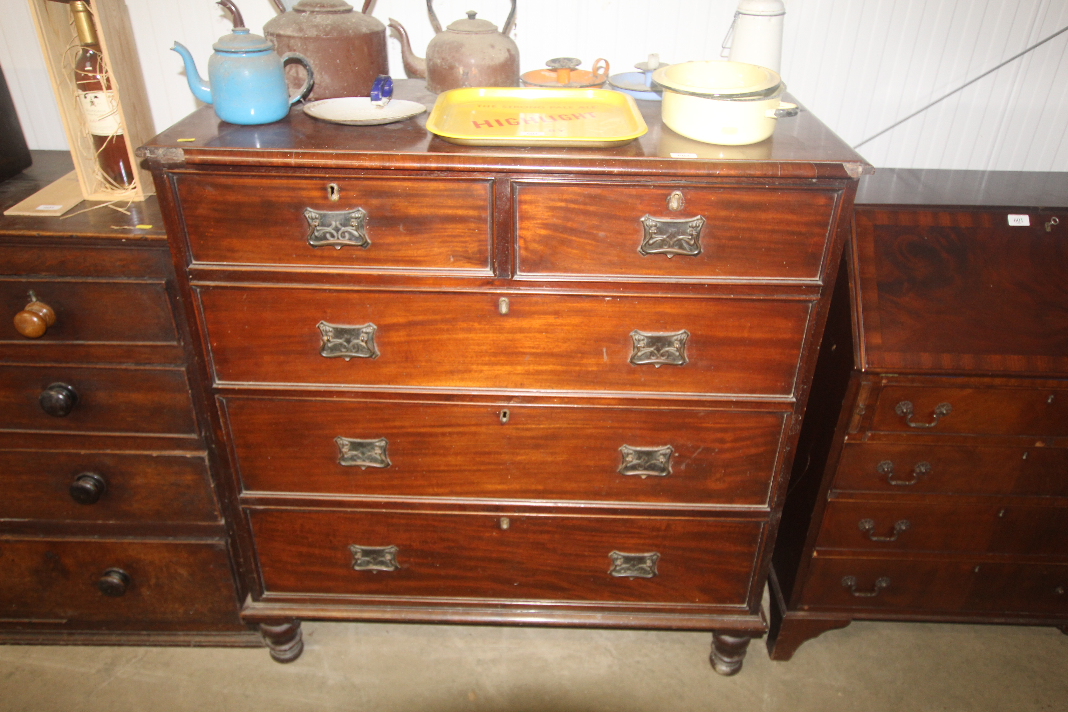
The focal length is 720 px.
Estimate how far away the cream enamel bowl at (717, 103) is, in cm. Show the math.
Endpoints: (662, 106), (799, 106)
Actual span ≈ 25.2 cm
Span in pixels = 799 - 662 = 137 px
Depth = focal length × actual span / span in pixels = 720 × 25.2 / 137 = 132.4 cm
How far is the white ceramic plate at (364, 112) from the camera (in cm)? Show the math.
Endpoints: (303, 110), (425, 110)
Actual span ≈ 23.9 cm
Span in pixels = 425 - 303 = 122 px
Depth = focal length × actual span / span in pixels = 720 × 23.9 / 122 = 141.0 cm
